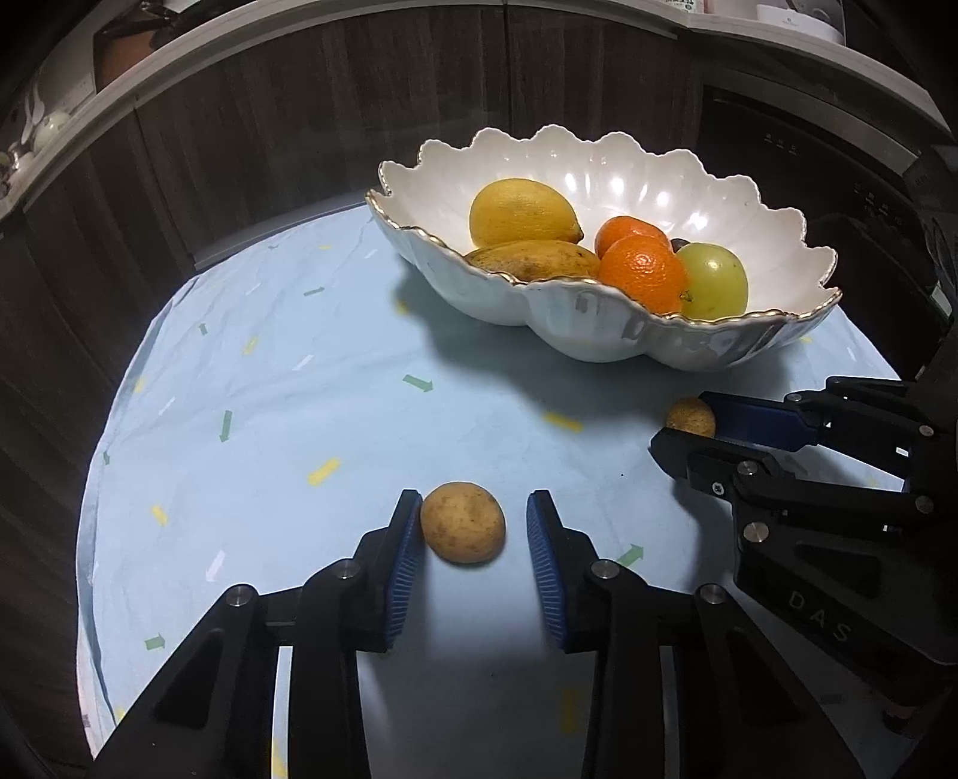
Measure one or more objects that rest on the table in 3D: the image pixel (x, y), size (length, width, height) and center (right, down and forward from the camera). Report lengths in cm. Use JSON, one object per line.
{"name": "brown potato", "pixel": [462, 522], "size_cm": [2.5, 2.2, 2.0], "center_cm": [-0.5, 4.4, 11.0]}

